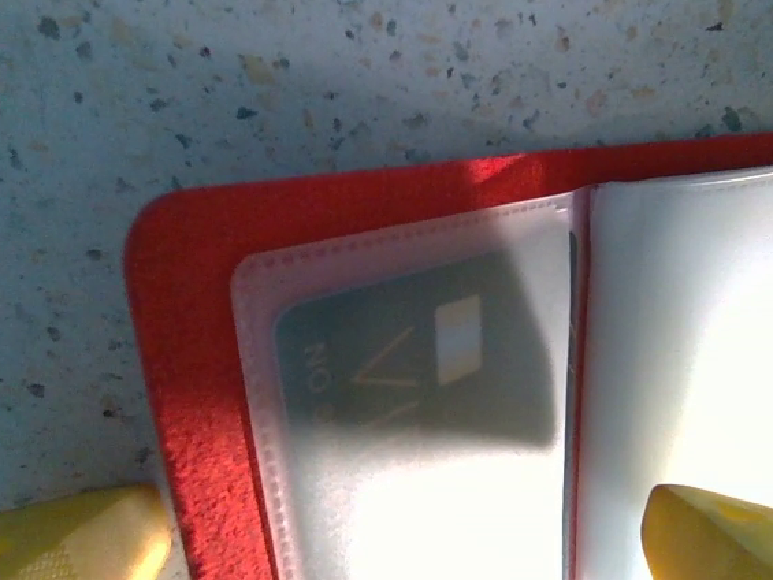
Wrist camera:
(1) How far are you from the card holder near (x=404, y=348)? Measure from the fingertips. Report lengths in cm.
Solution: Looks like 3.5 cm.
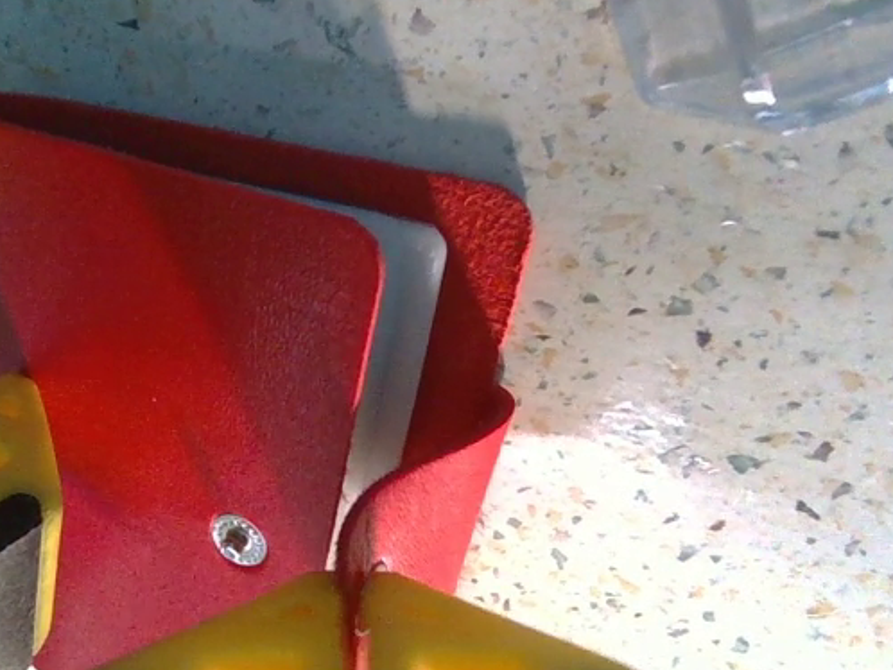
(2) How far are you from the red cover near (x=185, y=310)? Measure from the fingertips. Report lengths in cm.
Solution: Looks like 4.6 cm.
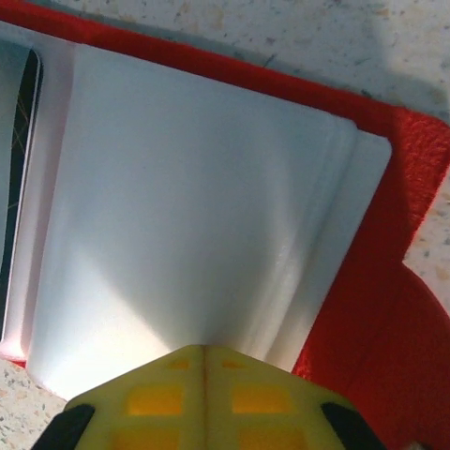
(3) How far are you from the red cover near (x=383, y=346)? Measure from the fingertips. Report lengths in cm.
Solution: Looks like 4.2 cm.
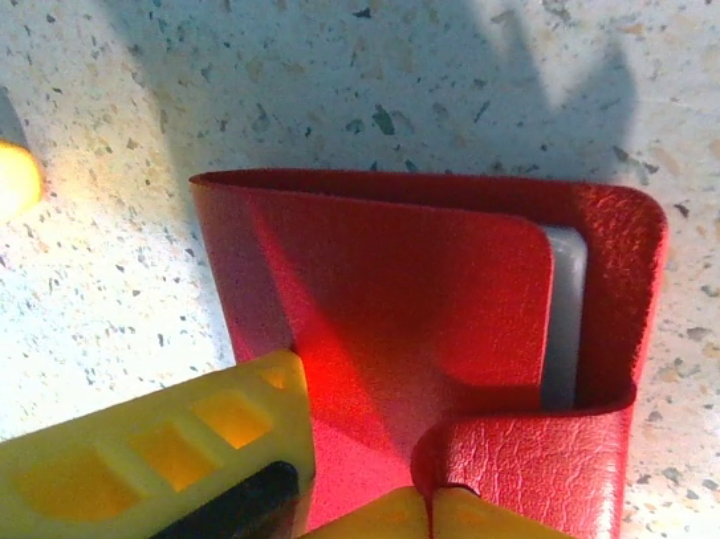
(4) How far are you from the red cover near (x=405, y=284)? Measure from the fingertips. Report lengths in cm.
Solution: Looks like 4.2 cm.
